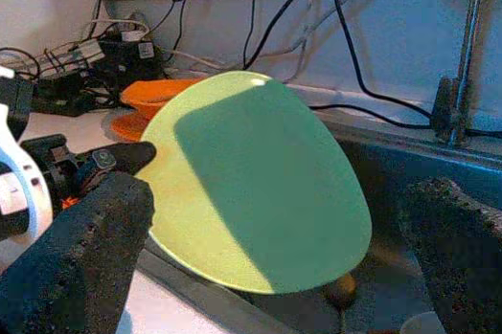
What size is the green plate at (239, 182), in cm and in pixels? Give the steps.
Actual size ≈ 21.7 cm
Edge pixels: (180, 93), (309, 287)
Size in pixels = √((309 − 180)² + (287 − 93)²) = 233 px
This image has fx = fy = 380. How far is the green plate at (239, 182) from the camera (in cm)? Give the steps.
Depth = focal length × actual size ÷ size in pixels = 380 × 21.7 ÷ 233 = 35.4 cm
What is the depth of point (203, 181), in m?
0.36
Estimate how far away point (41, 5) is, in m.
0.90
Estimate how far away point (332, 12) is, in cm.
57.3
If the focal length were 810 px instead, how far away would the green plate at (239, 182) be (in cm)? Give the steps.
Depth = focal length × actual size ÷ size in pixels = 810 × 21.7 ÷ 233 = 75.4 cm
